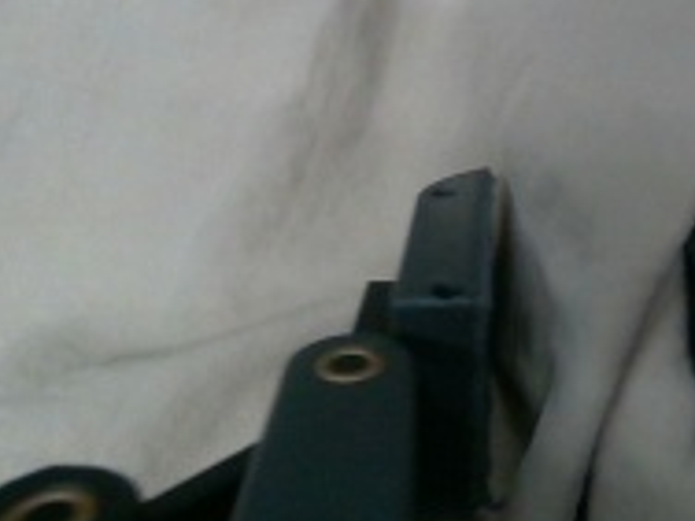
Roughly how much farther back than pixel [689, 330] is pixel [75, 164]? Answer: ~3.3 in.
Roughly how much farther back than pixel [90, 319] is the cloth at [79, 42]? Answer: ~1.1 in.
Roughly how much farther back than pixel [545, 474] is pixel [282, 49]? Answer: ~2.8 in.
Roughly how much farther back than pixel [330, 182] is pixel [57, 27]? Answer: ~1.3 in.
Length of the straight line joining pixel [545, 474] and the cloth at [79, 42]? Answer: ~5.3 in.
